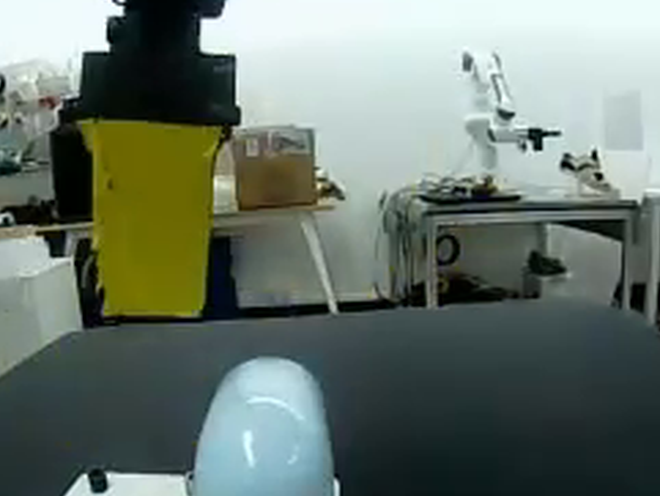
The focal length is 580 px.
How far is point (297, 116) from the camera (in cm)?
296.8
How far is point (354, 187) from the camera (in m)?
3.012
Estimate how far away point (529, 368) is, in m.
0.474
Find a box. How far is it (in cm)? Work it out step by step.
Pixel: (275, 157)
Endpoints: (272, 127), (277, 206)
Apparent span = √((277 - 272)² + (206 - 127)²) = 79 px
Physical span ≈ 34.9 cm
Depth = focal length · physical span / apparent span = 580 · 34.9 / 79 = 256.2 cm
